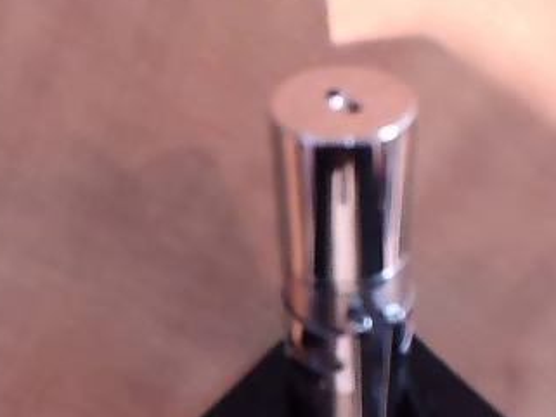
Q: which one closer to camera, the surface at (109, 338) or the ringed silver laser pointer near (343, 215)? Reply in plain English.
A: When the surface at (109, 338) and the ringed silver laser pointer near (343, 215) are compared by distance to the camera, the closer is the ringed silver laser pointer near (343, 215).
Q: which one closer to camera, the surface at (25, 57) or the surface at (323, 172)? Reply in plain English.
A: When the surface at (25, 57) and the surface at (323, 172) are compared by distance to the camera, the closer is the surface at (323, 172).
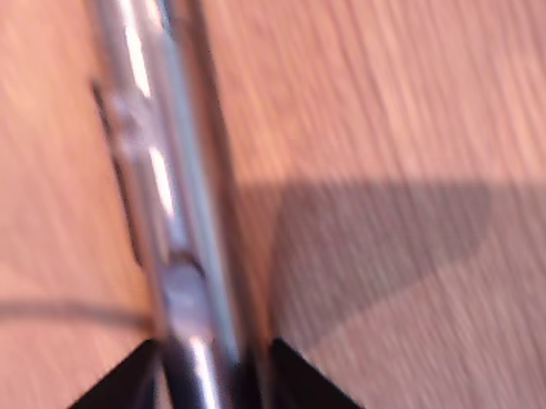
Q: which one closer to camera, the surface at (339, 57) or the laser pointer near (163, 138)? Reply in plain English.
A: When the surface at (339, 57) and the laser pointer near (163, 138) are compared by distance to the camera, the closer is the laser pointer near (163, 138).
